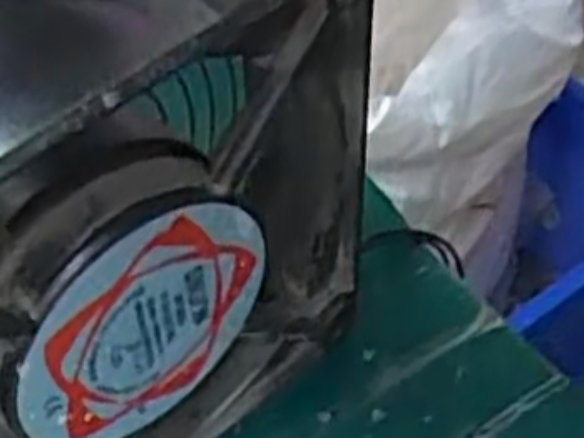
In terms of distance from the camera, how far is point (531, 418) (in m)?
0.275

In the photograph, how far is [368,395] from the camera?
28.0cm

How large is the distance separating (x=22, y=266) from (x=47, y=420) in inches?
1.36

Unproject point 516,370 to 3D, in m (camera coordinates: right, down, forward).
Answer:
(0.058, 0.039, 0.285)

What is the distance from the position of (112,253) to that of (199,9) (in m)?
0.051

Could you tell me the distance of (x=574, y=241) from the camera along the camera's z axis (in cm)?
120.1

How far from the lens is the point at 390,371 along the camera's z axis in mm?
284

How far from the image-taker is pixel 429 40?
0.798m

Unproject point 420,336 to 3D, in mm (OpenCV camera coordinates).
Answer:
(34, 31, 292)

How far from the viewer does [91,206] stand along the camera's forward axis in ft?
0.650

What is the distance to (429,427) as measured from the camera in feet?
0.900

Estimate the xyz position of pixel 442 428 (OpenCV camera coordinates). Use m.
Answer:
(0.037, 0.052, 0.274)

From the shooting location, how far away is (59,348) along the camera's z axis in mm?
202

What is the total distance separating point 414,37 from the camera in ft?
2.590

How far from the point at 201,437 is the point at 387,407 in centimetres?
4.7
